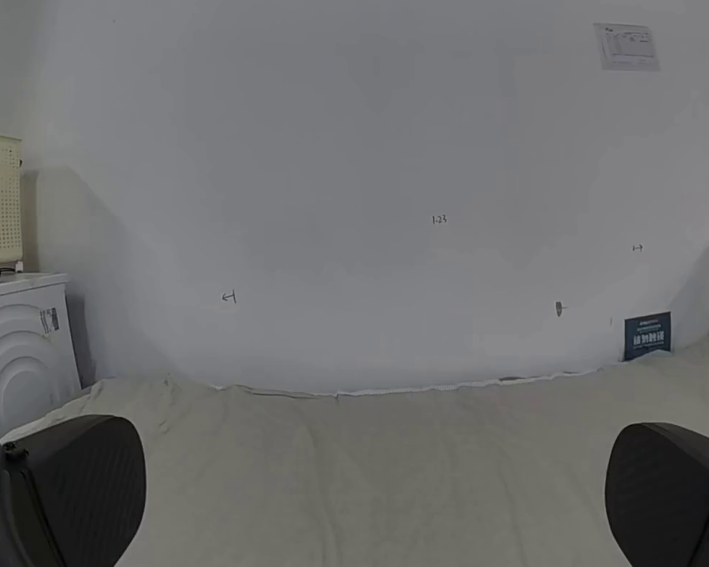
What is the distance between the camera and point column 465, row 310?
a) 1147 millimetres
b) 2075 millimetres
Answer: a) 1147 millimetres
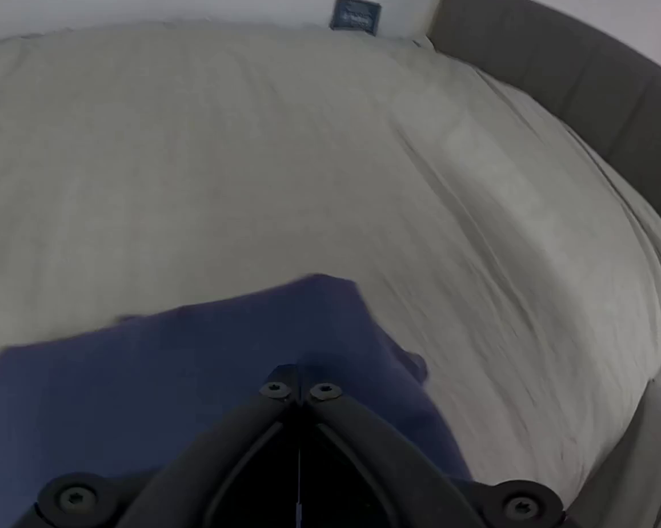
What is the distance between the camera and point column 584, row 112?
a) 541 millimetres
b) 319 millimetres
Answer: a) 541 millimetres
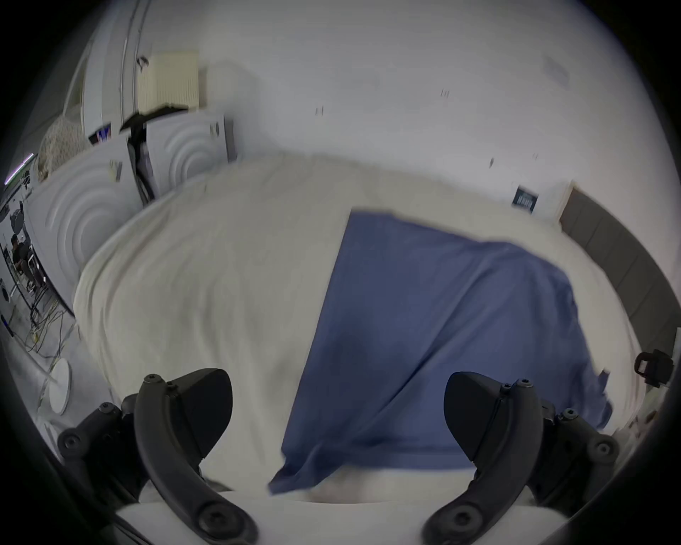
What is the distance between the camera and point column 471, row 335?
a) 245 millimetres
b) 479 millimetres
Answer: a) 245 millimetres
